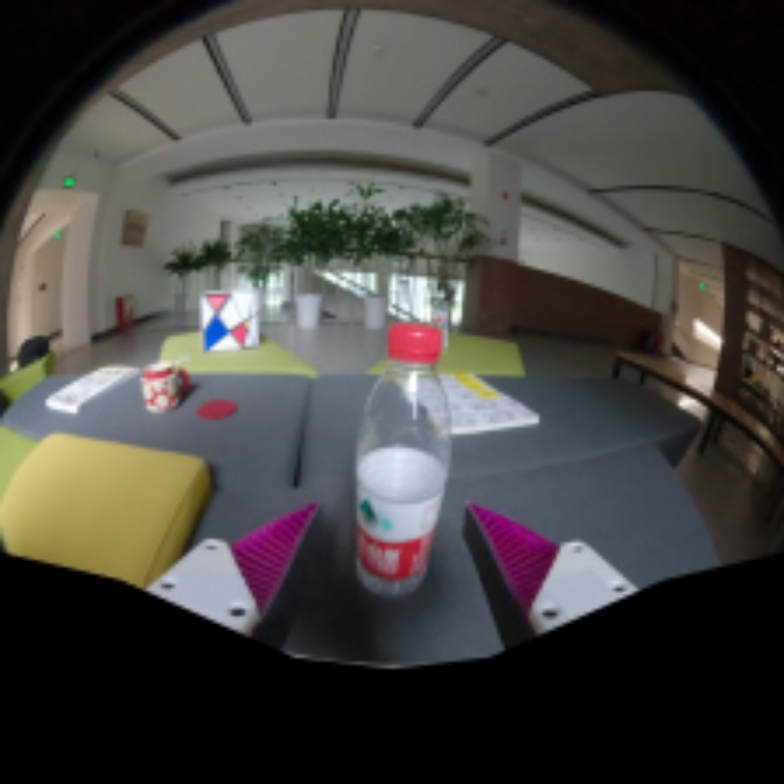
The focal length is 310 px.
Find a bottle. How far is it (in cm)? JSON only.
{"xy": [404, 446], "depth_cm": 17.8}
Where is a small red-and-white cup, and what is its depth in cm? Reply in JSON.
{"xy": [166, 386], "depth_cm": 50.5}
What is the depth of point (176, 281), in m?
5.26
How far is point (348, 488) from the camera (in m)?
0.38
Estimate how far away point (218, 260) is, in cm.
504.3
